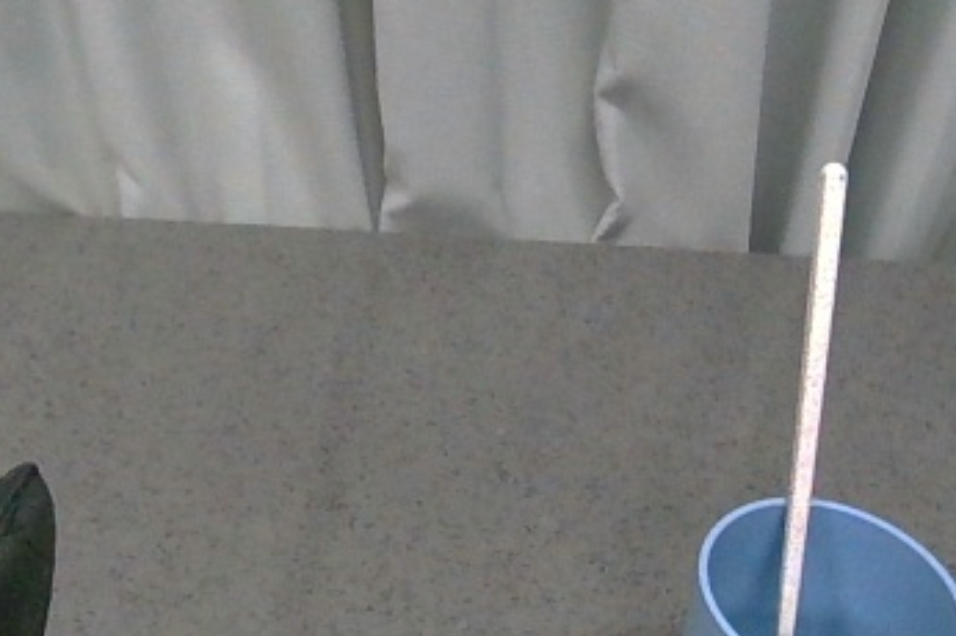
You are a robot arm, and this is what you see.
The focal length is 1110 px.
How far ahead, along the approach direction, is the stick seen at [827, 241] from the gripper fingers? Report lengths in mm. Along the gripper's pointing direction, the stick seen at [827, 241] lies ahead of the fingertips by 199 mm.
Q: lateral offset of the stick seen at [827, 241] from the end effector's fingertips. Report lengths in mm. Lining my fingers up with the stick seen at [827, 241] takes a sideways move of 109 mm to the right.
